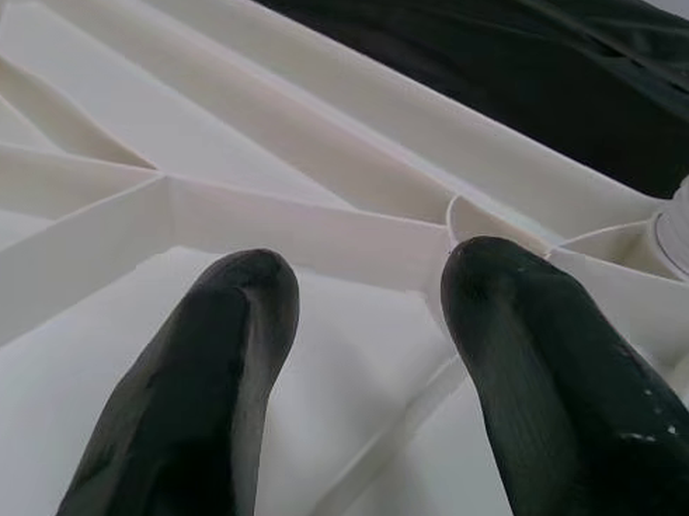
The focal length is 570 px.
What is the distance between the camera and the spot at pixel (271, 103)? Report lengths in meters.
0.235 m
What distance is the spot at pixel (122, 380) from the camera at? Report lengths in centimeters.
6.8 cm
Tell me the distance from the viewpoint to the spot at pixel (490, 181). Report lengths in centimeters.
20.7 cm
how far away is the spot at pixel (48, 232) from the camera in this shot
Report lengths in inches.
6.2 in
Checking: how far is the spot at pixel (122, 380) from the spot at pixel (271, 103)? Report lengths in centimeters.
18.5 cm
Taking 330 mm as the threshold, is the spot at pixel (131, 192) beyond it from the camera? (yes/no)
No
